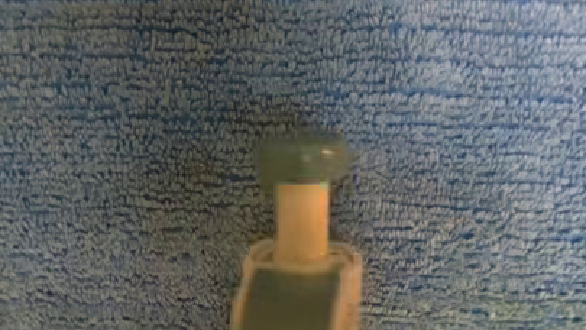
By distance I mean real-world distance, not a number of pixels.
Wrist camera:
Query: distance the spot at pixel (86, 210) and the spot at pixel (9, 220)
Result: approx 23 mm
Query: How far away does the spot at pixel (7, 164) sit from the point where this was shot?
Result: 128 mm from the camera.
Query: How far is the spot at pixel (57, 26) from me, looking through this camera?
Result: The camera is 120 mm from the spot at pixel (57, 26).
